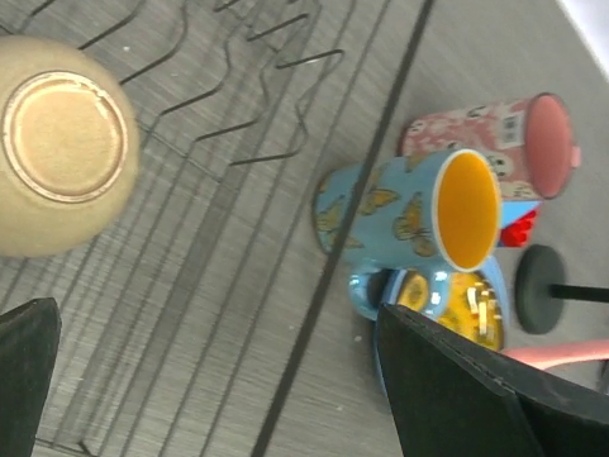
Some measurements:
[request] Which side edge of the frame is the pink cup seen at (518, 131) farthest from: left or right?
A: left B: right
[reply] A
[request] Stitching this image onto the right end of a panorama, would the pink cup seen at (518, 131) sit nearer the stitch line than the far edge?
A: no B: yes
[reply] A
